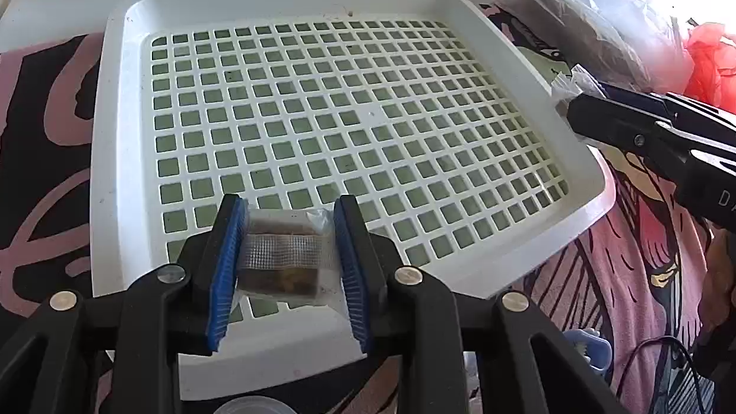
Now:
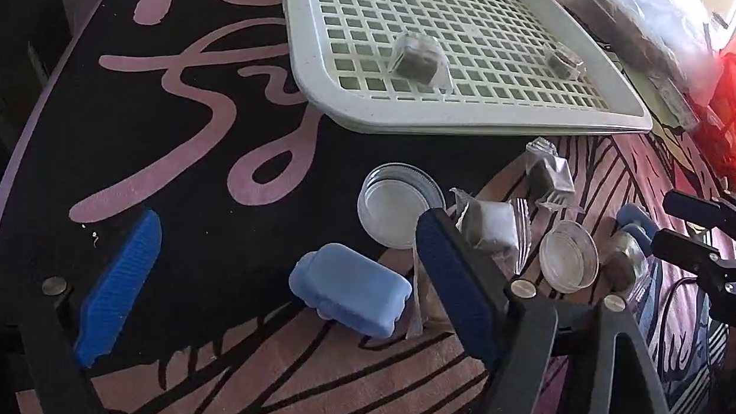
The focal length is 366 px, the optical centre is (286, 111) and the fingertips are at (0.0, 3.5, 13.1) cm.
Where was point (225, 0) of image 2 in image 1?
[53, 141]
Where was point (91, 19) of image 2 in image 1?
out of view
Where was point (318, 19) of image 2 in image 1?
[146, 176]
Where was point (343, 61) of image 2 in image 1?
[179, 246]
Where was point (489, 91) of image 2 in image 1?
[388, 234]
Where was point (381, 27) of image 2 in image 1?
[235, 161]
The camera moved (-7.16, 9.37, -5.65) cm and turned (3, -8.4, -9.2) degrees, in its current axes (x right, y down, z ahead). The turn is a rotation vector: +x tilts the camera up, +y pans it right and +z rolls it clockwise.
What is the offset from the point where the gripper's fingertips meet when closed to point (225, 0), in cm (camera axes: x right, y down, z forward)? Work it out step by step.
Same point in image 1: (53, 141)
Lens distortion: large, but it mostly cancels out here
With the camera's turn undone = (53, 141) rotated by (-3, 8.4, 9.2) degrees = (119, 126)
Shift in y = 126 − 0 = 126 px
Pixels from centre = 126 − 111 = 15 px
Depth = (focal length × move down − pixels from centre × move ahead) / shift = (366 × 9.37 − 15 × (-5.65)) / 126 = (3429.42 − (-84.75)) / 126 = 3514.17 / 126 = 27.9 cm
Right of the camera ≈ -4.8 cm
Down from the camera ≈ -8.8 cm
Offset = (right, down, depth) − fingertips = (-4.8, -8.8, 27.9) − (0.0, 3.5, 13.1) = (-4.8, -12.3, 14.8) cm
Would the fingertips close on that exact spot? no
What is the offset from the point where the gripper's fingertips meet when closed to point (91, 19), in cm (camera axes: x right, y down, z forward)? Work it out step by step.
Same point in image 1: out of view, so can't triangulate
Depth ≈ 23.4 cm
Right of the camera ≈ -14.3 cm
Down from the camera ≈ -6.7 cm
Offset = (right, down, depth) − fingertips = (-14.3, -6.7, 23.4) − (0.0, 3.5, 13.1) = (-14.3, -10.2, 10.3) cm
Would the fingertips close on that exact spot? no
